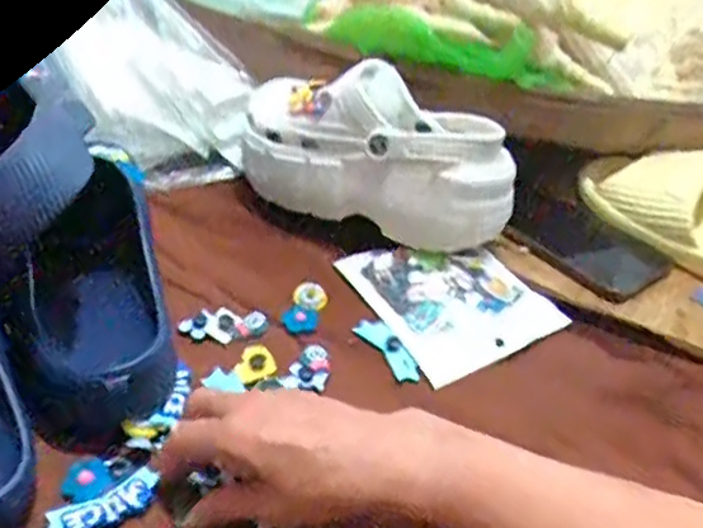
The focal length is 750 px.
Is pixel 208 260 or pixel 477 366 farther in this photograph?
pixel 208 260

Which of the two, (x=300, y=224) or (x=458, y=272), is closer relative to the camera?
(x=458, y=272)

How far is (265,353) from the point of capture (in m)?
0.501

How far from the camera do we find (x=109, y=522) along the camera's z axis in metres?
0.399

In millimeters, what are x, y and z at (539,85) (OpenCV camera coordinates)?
(164, -155, 651)

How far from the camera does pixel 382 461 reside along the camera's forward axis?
36.0 cm

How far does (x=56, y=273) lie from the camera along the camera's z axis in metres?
0.459

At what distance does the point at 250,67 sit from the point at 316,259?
23.8 cm

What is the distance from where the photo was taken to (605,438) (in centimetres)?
44.4

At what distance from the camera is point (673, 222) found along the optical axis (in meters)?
0.595

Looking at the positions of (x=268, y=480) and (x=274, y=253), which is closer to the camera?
(x=268, y=480)

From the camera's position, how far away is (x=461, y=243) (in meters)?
0.564

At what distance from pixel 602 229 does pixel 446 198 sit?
0.186m

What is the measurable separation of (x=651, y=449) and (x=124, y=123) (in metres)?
0.482

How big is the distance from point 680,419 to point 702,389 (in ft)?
0.126

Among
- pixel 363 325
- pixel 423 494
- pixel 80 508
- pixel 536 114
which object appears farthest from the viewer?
pixel 536 114

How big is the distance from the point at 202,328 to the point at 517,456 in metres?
0.243

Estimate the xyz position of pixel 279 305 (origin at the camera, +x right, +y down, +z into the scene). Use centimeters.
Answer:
(-5.2, 3.0, 54.0)

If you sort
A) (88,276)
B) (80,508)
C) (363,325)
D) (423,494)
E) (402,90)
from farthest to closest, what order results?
(402,90)
(363,325)
(88,276)
(80,508)
(423,494)

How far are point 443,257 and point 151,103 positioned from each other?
30.5cm

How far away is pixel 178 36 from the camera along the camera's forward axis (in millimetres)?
689

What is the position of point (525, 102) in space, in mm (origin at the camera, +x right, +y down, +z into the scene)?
(152, -141, 653)

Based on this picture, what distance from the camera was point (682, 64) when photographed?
0.815m
